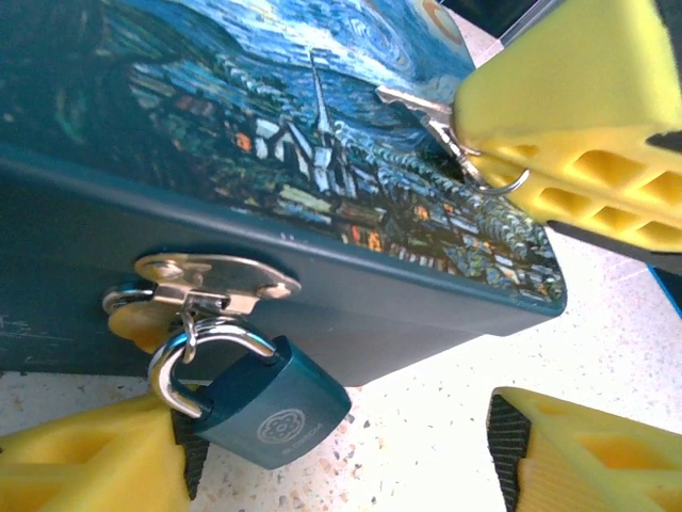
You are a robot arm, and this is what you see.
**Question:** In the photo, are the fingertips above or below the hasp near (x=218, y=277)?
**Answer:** Below.

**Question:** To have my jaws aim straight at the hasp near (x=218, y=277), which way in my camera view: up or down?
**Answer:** Up.

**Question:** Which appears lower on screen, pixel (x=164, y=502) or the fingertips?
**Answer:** Pixel (x=164, y=502).

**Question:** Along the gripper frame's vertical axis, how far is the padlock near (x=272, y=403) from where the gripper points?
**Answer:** Up: 0.6 in.

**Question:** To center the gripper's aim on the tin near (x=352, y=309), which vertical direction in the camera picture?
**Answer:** Up.

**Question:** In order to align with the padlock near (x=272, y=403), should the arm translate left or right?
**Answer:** Left.

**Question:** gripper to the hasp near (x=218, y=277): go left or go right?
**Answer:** Left.

